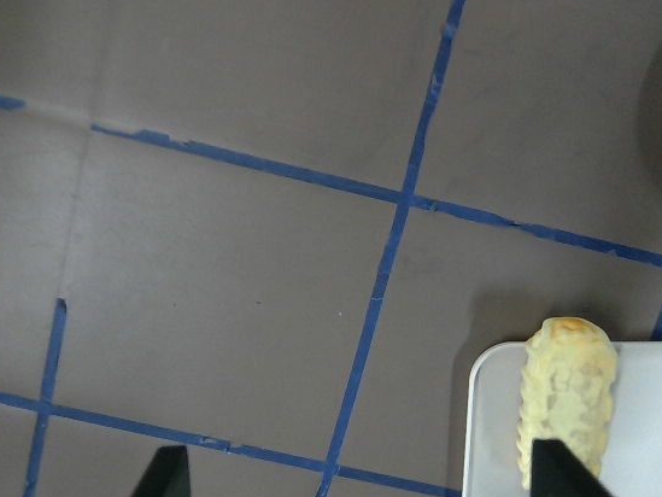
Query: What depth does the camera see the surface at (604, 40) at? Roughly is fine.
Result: The camera is 0.43m from the surface at (604, 40).
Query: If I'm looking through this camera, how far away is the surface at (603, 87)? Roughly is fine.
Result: 0.44m.
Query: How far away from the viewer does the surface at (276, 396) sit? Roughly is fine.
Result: Depth: 0.46m.
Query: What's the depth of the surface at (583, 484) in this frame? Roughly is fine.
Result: Approximately 0.12m.
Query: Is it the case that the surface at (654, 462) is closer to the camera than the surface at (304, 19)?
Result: no
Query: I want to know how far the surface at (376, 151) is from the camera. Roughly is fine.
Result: About 0.44m from the camera.
